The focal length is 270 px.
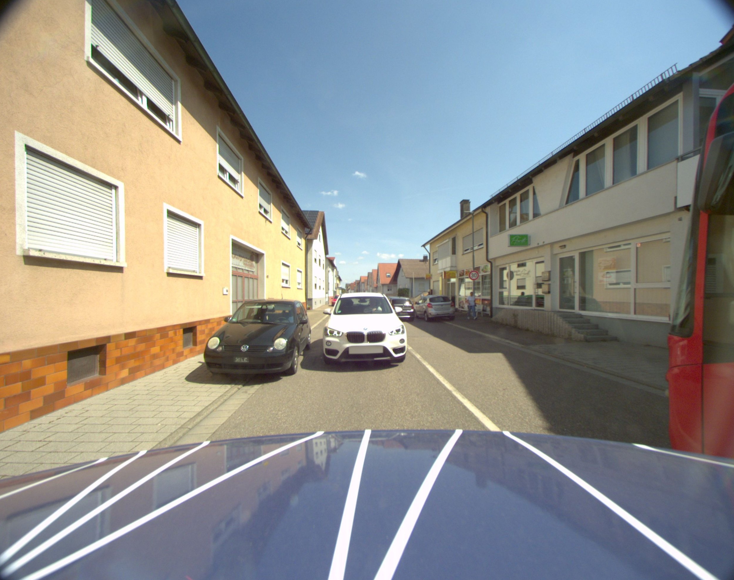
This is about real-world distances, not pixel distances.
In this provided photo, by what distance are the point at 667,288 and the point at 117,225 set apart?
42.2 feet

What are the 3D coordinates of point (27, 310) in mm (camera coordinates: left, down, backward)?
(4055, 251, -3244)

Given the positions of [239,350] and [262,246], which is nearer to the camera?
[239,350]

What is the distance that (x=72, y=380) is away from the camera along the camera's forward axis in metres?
3.78

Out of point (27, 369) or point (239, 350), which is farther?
point (239, 350)

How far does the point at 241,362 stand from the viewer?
4502 millimetres

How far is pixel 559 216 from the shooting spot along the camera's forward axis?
10.1 metres

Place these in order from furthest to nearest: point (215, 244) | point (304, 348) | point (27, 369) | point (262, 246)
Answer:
point (262, 246) → point (215, 244) → point (304, 348) → point (27, 369)

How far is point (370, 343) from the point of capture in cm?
527

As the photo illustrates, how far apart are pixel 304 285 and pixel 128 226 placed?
1693 cm

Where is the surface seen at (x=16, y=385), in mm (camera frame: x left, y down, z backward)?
(3969, 1081, -3063)

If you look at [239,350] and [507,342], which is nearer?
[239,350]

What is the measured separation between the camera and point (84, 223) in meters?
4.02

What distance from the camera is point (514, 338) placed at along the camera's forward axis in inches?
398

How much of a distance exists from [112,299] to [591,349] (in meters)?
11.4

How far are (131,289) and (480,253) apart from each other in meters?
17.1

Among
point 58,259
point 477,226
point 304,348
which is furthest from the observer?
point 477,226

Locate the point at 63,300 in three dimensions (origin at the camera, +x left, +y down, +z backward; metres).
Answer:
(4.07, 0.14, -3.64)

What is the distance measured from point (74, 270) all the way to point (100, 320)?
863mm

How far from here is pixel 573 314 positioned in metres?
10.00

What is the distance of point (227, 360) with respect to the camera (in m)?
4.46

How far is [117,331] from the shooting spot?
4451 millimetres

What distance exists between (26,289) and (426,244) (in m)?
26.4
